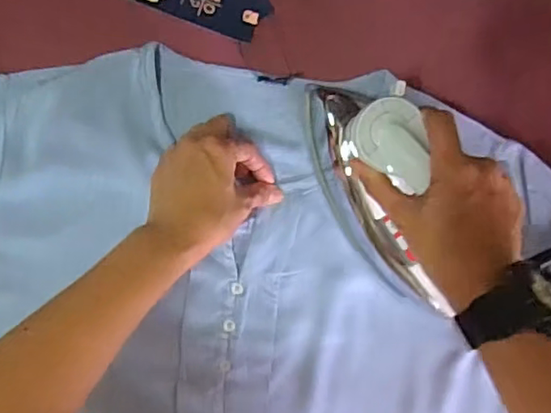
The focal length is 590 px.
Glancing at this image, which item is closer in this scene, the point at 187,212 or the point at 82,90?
the point at 187,212

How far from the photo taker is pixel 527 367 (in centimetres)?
36.0

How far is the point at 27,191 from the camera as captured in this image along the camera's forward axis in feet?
1.621

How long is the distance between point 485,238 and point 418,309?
0.525 ft

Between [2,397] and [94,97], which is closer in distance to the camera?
[2,397]

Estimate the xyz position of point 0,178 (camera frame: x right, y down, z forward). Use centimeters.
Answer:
(-23.0, -2.3, 48.8)

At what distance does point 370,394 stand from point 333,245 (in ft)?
0.473

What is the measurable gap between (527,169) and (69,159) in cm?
40.7

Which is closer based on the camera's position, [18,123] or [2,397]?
[2,397]

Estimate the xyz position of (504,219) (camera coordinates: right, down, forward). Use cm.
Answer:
(15.3, 0.9, 40.6)

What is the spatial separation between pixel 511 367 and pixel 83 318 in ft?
0.871

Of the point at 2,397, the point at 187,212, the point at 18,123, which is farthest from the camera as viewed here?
the point at 18,123

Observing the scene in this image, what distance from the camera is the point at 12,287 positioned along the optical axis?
0.490m

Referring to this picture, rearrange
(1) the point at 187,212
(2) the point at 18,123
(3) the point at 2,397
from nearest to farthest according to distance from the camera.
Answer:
(3) the point at 2,397, (1) the point at 187,212, (2) the point at 18,123

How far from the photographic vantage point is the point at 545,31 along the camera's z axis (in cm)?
56.5

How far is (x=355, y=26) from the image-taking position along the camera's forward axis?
574mm

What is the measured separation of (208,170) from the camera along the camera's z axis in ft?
1.457

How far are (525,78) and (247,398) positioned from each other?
39.2 cm

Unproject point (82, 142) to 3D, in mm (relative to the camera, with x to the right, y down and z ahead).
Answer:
(-164, -53, 499)

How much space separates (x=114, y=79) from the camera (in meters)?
0.498

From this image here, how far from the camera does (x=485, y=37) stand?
0.565 metres

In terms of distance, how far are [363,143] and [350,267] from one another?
5.61 inches

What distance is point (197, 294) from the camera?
1.688ft
